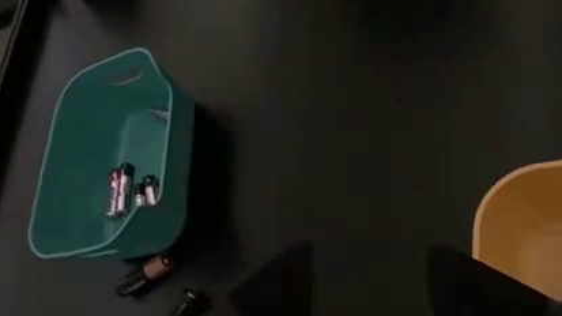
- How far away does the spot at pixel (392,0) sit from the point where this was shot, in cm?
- Around 32.3 cm.
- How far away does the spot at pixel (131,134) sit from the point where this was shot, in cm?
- Around 41.2 cm.
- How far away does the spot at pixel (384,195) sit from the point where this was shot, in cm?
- Around 26.8 cm.
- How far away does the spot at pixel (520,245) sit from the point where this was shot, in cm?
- Around 20.5 cm.
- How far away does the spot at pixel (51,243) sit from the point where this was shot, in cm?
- Around 33.8 cm.
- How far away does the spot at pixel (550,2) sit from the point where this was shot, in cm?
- Around 25.9 cm.
